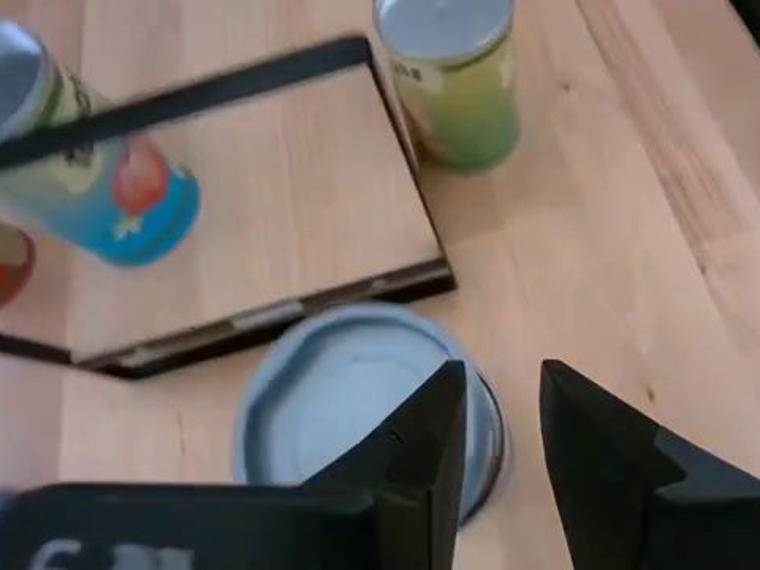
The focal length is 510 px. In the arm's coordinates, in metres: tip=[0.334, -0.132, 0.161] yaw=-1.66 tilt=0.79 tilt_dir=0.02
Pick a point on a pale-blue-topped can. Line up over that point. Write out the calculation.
Pale-blue-topped can: pixel (357, 415)
Where the gripper would land: (511, 467)
Gap right in the image ≈ -0.038 m
Gap up in the image ≈ -0.002 m
Image right, in the arm's axes = (cos(yaw), sin(yaw)) = (cos(-1.66), sin(-1.66)) = (-0.089, -0.996)
Image up, in the arm's axes = (-sin(yaw), cos(yaw)) = (0.996, -0.089)
Move = gap right · image right + gap up · image up = -0.038 · (-0.089, -0.996) + (-0.002) · (0.996, -0.089) = (0.001, 0.038) m
New position = tip + move = (0.334, -0.132) + (0.001, 0.038) = (0.335, -0.094) m
Length of the move = √(0.001² + 0.038²) = 0.038 m
Already lined up (within 0.02 m)? 0.038 ≥ 0.02, so no
